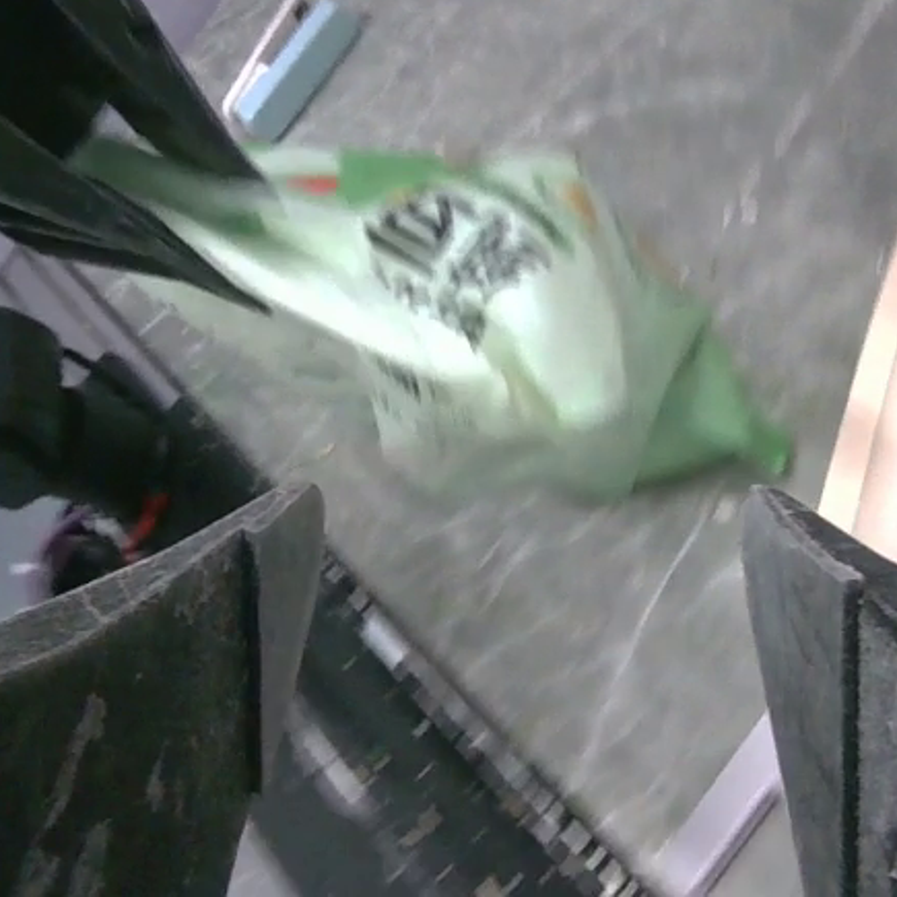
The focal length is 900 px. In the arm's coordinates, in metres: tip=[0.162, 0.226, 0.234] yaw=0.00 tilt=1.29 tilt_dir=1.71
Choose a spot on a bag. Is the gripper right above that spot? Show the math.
Bag: at (535, 361)
Spot straight below the gripper: (828, 649)
Offset right in the picture ≈ -0.034 m
Offset up in the picture ≈ 0.059 m
Picture right, in the arm's axes = (cos(yaw), sin(yaw)) = (cos(0.00), sin(0.00)) = (1.000, 0.000)
Picture up, in the arm's axes = (-sin(yaw), cos(yaw)) = (0.000, 1.000)
Move = offset right × picture right + offset up × picture up = -0.034 × (1.000, 0.000) + 0.059 × (0.000, 1.000) = (-0.034, 0.059) m
Target = tip + move = (0.162, 0.226) + (-0.034, 0.059) = (0.128, 0.285) m
Length of the move = √((-0.034)² + 0.059²) = 0.068 m
Lined up (within 0.02 m)? 0.068 ≥ 0.02, so no
